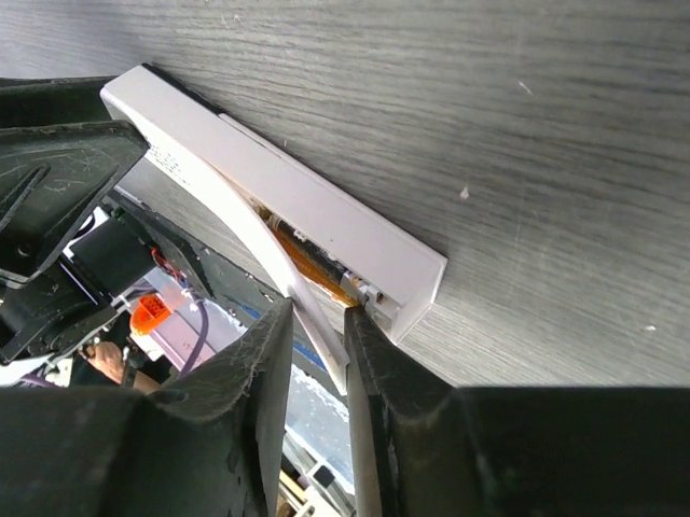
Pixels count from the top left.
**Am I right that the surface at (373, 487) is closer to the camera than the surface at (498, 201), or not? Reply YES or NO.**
YES.

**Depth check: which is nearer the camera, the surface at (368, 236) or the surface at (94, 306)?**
The surface at (368, 236).

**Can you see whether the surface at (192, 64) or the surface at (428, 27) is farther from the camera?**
The surface at (192, 64).

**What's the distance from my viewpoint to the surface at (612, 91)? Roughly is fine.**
0.08 metres.

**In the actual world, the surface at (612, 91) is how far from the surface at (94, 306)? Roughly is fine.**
0.41 metres.

